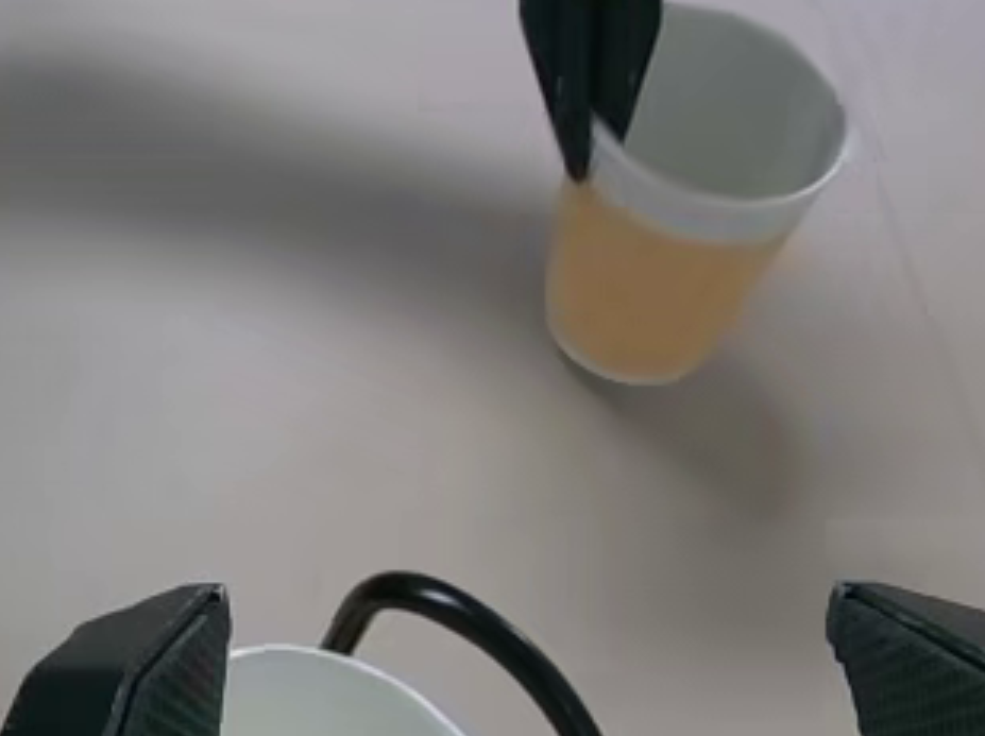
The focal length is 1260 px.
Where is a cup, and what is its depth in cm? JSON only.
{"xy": [683, 211], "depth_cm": 31.1}
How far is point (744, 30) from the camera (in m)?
0.337
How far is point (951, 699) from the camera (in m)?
0.082
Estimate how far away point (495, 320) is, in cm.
37.5
